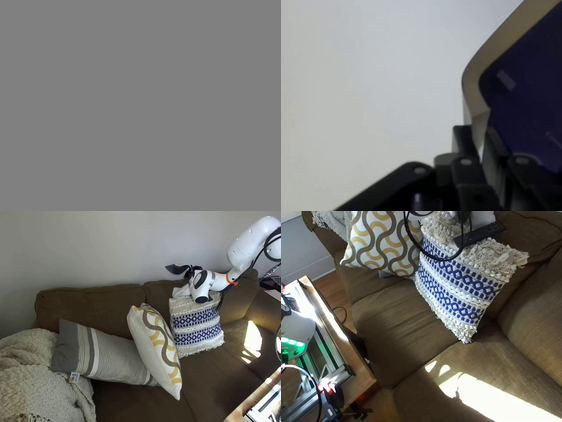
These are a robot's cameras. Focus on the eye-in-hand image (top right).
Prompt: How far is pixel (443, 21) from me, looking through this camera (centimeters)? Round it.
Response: 51 cm or so.

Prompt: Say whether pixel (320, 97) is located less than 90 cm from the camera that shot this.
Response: yes

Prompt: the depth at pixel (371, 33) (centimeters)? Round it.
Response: It's 56 cm away.

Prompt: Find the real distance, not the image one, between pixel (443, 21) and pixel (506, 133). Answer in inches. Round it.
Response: About 14 in apart.

